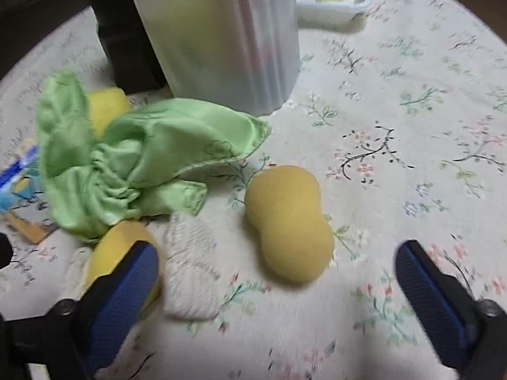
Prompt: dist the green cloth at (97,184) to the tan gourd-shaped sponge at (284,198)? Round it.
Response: Close to 9 centimeters.

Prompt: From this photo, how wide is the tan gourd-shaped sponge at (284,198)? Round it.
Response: About 3 centimeters across.

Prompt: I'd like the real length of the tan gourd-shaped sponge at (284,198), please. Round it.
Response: Best guess, 6 centimeters.

